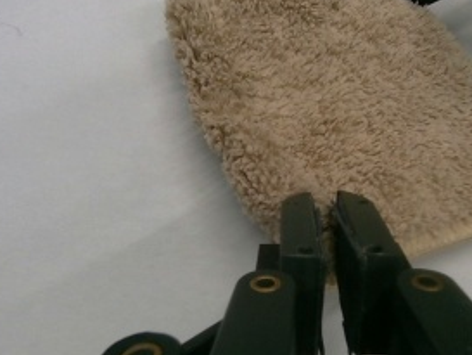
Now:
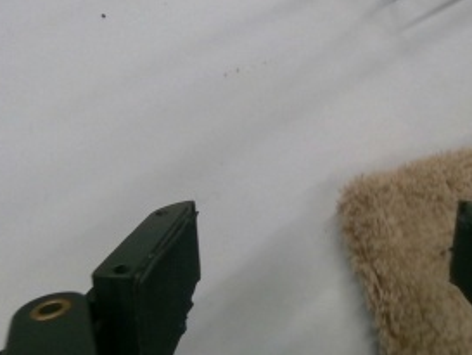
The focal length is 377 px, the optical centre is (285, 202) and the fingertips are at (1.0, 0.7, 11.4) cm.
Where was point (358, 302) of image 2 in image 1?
[181, 94]
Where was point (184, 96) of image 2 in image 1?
out of view
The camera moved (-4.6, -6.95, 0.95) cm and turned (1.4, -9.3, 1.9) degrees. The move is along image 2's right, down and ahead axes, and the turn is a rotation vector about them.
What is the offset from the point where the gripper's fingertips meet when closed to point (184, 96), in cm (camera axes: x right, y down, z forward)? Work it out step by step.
Match in image 1: out of view, so can't triangulate
Depth by eye: about 18.0 cm
Right of the camera = (x - centre x) * depth / focal length = (184 - 285) * 18.0 / 377 = -4.8 cm
Down from the camera = (y - centre y) * depth / focal length = (96 - 202) * 18.0 / 377 = -5.1 cm
From the fingertips = (right, down, depth) - fingertips = (-4.8, -5.1, 18.0) - (1.0, 0.7, 11.4) = (-5.8, -5.8, 6.6) cm
Would the fingertips close on that exact spot? no
